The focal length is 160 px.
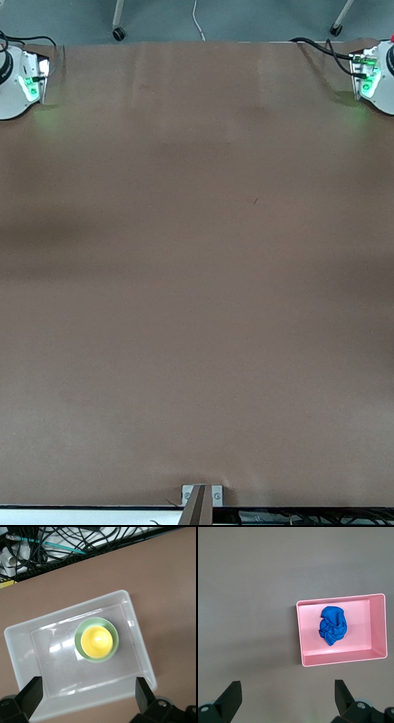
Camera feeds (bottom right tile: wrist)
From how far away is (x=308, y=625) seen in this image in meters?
0.659

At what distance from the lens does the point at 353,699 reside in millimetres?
116

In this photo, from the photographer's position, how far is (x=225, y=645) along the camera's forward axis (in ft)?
2.178

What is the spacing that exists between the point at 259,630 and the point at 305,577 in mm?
289

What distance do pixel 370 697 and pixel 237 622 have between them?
66.5cm

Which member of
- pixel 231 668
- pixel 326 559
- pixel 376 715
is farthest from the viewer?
pixel 231 668

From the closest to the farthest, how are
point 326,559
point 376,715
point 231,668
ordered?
point 376,715 < point 326,559 < point 231,668

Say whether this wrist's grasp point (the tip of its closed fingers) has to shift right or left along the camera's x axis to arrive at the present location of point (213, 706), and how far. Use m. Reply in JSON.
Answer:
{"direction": "left", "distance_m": 0.050}

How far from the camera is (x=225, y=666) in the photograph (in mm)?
673

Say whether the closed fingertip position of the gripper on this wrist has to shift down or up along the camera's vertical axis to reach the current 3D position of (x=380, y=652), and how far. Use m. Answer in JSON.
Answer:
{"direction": "down", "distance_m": 0.049}

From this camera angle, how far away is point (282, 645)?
666 millimetres

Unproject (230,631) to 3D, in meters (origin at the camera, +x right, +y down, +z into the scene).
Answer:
(-0.270, 0.028, 0.658)

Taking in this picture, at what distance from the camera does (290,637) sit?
663mm

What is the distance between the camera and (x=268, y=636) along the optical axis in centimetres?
66.2

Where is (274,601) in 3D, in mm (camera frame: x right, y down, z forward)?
(-89, -98, 647)

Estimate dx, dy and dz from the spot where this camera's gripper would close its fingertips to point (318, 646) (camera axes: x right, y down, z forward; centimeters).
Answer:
(10.2, 3.0, 50.5)

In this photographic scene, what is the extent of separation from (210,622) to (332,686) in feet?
1.920

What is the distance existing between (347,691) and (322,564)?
595mm

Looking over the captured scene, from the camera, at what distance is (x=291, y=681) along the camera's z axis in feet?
2.240

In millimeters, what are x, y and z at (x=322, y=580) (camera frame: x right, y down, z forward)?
(106, -180, 641)

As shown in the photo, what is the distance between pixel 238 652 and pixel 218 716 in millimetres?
608

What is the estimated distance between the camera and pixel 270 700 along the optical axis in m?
0.691

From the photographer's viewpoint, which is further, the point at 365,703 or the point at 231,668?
the point at 231,668

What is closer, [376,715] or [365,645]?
[376,715]

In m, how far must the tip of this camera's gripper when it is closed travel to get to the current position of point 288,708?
0.615

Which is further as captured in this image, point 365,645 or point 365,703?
point 365,645

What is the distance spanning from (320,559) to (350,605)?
0.226 m
